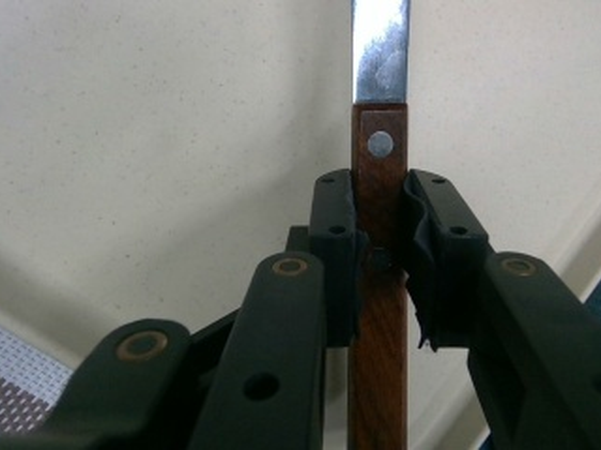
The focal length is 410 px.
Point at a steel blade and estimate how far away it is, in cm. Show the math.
Position in the image: (382, 51)
Edges: (354, 51), (406, 51)
Apparent size = 406 − 354 = 52 px
True size ≈ 1.2 cm
Depth = focal length × true size / apparent size = 410 × 1.2 / 52 = 9.5 cm
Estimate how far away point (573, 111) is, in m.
0.153
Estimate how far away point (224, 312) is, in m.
0.114
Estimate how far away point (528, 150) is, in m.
0.147
